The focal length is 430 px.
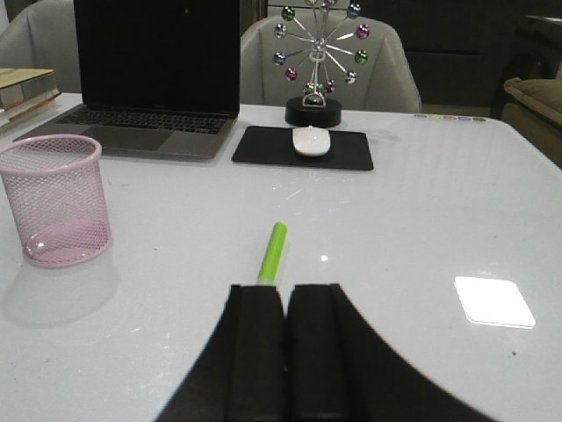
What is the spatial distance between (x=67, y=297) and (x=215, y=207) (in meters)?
0.191

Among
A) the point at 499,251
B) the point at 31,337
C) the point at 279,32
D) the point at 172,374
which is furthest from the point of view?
the point at 279,32

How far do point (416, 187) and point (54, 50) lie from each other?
1.037 m

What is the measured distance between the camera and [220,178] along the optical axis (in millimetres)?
583

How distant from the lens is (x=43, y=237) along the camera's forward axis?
1.287ft

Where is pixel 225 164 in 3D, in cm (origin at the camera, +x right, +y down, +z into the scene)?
(-7.7, -5.2, 62.4)

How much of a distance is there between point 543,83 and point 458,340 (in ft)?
4.780

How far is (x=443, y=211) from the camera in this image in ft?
1.720

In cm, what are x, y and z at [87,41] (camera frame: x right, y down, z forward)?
(-34.6, -28.8, 79.0)

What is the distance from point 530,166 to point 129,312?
599mm

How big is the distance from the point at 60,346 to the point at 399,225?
0.353 m

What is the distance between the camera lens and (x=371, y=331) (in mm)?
93

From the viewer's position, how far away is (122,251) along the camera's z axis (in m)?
0.431

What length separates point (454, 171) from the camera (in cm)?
62.8

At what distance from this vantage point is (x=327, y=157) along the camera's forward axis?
655mm

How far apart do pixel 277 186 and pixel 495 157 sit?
0.363 meters

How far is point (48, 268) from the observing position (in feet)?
1.330

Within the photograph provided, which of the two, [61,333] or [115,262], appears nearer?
[61,333]

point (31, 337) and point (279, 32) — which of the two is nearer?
point (31, 337)

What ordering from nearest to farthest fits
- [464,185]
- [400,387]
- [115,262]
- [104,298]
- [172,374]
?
[400,387], [172,374], [104,298], [115,262], [464,185]

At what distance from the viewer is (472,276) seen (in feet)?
1.362

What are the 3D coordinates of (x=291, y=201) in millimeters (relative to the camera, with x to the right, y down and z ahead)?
(16, 1, 534)
